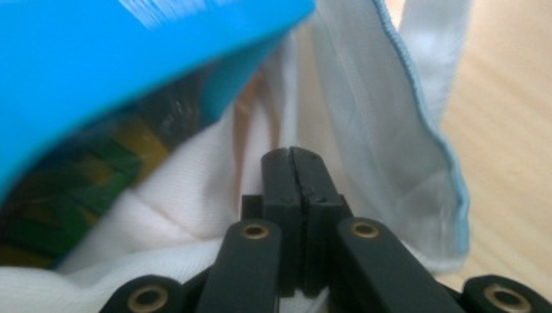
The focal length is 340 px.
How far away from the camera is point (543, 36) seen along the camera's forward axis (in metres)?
0.245

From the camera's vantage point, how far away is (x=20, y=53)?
0.220ft

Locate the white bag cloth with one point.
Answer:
(185, 200)

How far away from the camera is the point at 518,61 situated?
23.1 cm

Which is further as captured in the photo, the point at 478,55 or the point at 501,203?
the point at 478,55

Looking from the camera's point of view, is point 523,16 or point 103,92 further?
point 523,16

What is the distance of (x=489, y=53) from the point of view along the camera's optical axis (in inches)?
9.04

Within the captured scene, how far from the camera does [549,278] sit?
172 mm

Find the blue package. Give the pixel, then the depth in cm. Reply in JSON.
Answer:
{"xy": [84, 53], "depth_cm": 6.8}

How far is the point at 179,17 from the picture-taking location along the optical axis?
3.07 inches

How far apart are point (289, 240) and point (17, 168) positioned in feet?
0.178

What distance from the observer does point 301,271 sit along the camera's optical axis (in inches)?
3.10

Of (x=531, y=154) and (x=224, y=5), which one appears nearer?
(x=224, y=5)

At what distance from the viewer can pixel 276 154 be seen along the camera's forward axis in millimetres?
100

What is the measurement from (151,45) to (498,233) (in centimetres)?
18.7

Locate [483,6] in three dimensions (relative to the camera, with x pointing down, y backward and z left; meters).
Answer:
(-0.108, -0.248, -0.148)

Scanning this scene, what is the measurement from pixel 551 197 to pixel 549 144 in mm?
35

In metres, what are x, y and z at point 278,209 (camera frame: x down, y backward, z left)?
(0.012, -0.076, 0.000)

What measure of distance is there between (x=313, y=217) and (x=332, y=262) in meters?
0.010
